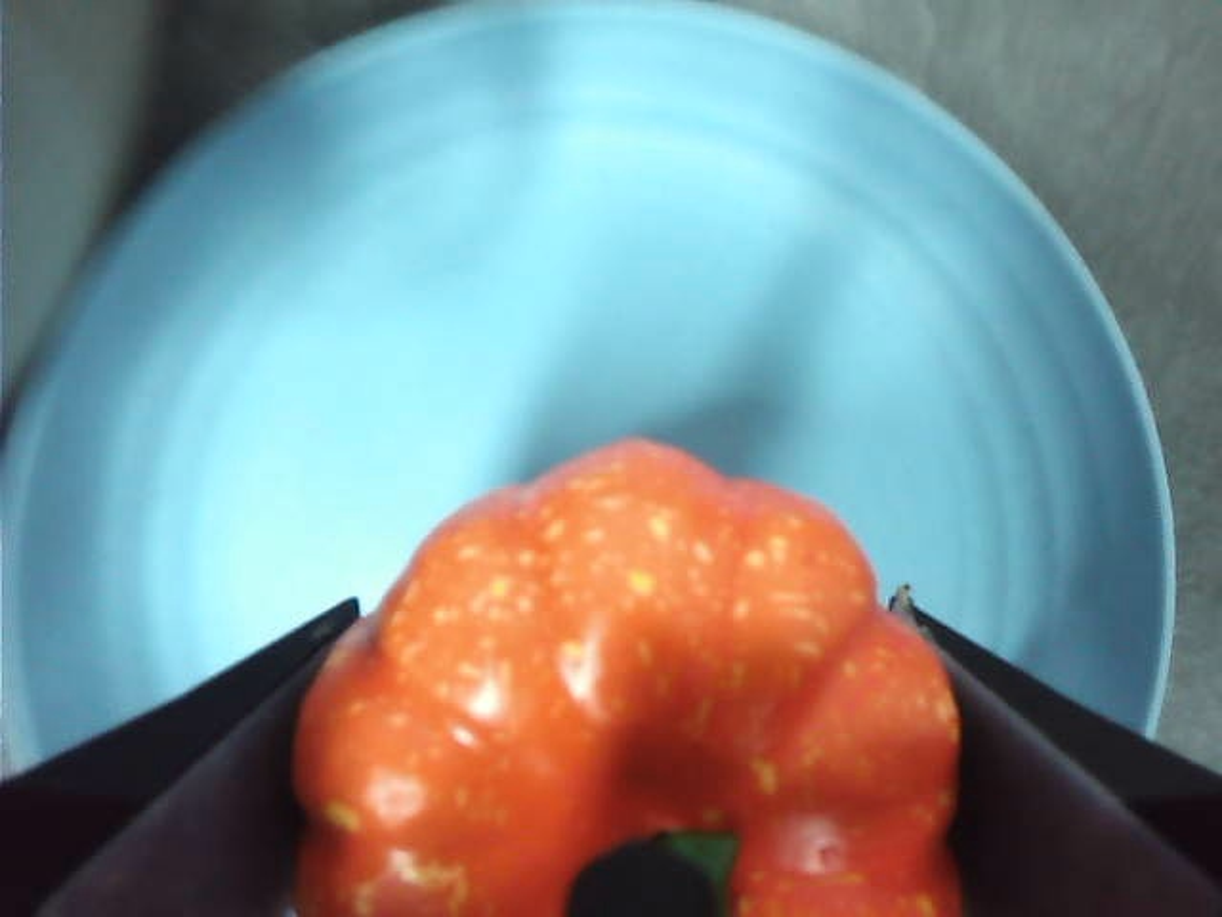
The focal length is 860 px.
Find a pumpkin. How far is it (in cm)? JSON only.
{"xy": [631, 690], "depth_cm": 8.2}
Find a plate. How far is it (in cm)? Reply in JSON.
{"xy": [575, 251], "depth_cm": 17.7}
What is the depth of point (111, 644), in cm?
16.1
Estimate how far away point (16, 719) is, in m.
0.148
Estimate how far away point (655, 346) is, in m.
0.177
